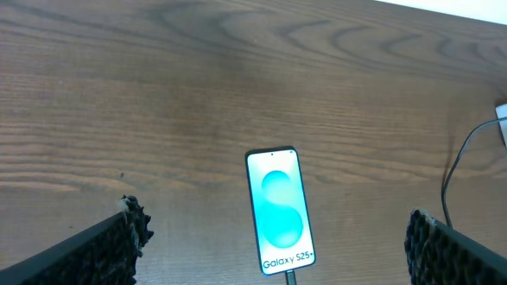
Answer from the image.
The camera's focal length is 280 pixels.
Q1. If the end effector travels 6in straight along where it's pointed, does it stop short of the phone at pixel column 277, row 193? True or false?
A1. true

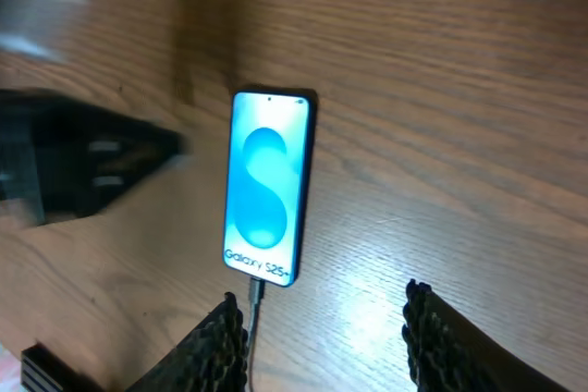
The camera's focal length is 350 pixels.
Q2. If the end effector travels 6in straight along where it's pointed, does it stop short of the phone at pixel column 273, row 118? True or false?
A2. true

